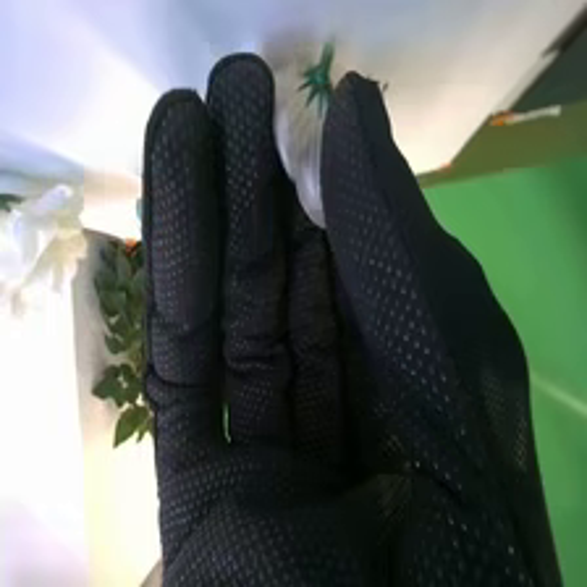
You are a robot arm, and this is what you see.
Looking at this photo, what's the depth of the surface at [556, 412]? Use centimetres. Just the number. 102.6
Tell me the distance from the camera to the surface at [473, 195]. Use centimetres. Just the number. 104.0
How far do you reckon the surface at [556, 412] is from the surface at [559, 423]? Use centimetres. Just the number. 2.2
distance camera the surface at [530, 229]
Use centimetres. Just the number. 102.1
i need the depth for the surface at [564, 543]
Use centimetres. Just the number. 102.8
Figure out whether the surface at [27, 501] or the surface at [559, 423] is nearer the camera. surface at [559, 423]
